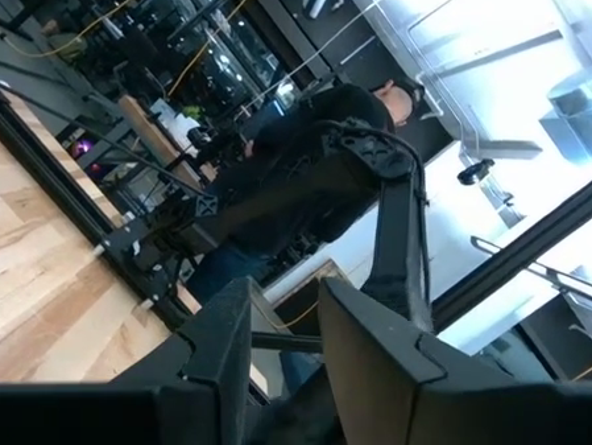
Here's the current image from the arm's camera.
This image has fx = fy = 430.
- Estimate, in the real 3D scene, the distance from the spot at <147, 270> to the spot at <206, 177>.
- 1.35 meters
- Estimate, in the real 3D scene, the distance from the spot at <477, 82> to the spot at <590, 425>.
- 4.56 meters
- Estimate, in the real 3D scene, the distance from the spot at <36, 23> to the spot at <368, 29>.
- 3.45 meters
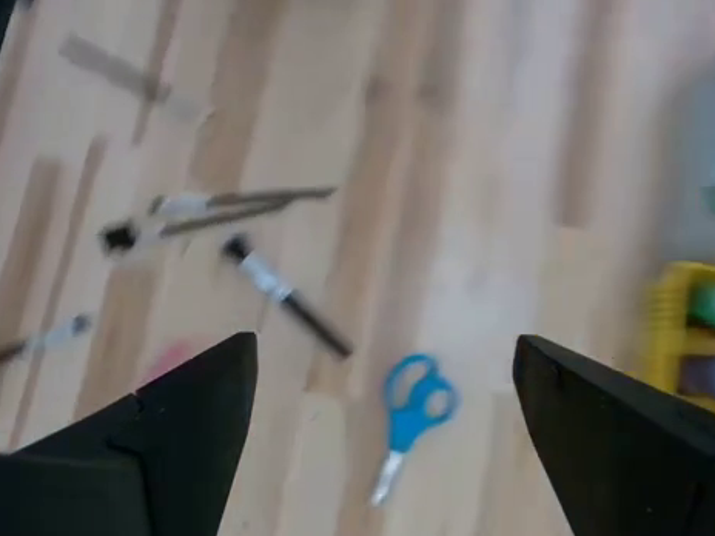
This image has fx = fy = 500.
- Estimate, in the real 3D scene, the distance from the spot at <154, 450> to the spot at <312, 208>.
- 0.37 meters
- Estimate, in the real 3D scene, the distance from the spot at <270, 17> to the spot at <139, 455>.
- 0.46 meters
- Estimate, in the real 3D scene, the distance from the spot at <20, 36> to the spot at <560, 34>.
- 0.48 meters
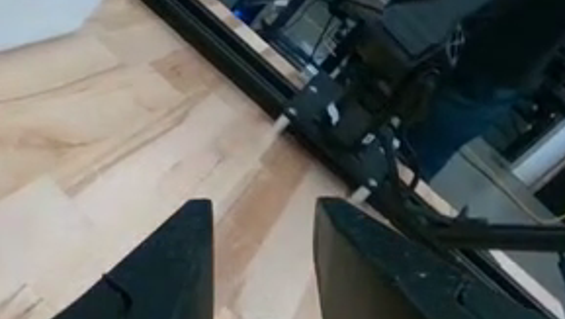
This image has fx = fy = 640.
- Estimate, in the real 3D scene, the distance from the spot at <384, 34> to the spot at <53, 63>.
- 0.31 meters
- Estimate, in the real 3D scene, the distance from the spot at <309, 102> to the spot at <153, 87>.
- 0.20 meters
- Estimate, in the real 3D scene, the distance from the spot at <257, 292> to the spot at <536, 208>.
- 4.76 meters
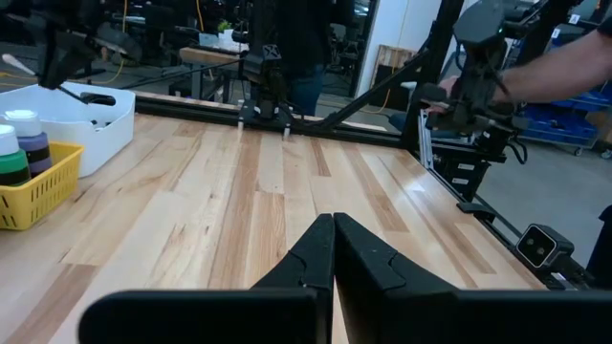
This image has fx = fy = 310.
- Estimate, in the real 3D scene, the distance from the spot at <103, 113> to the spot at <55, 142>.
- 0.19 meters
- Estimate, in the real 3D scene, the distance from the spot at <185, 205> to the spot at <92, 217>.
- 0.10 meters
- Estimate, in the real 3D scene, the distance from the spot at <322, 124> to the spot at <381, 245>.
- 0.69 meters
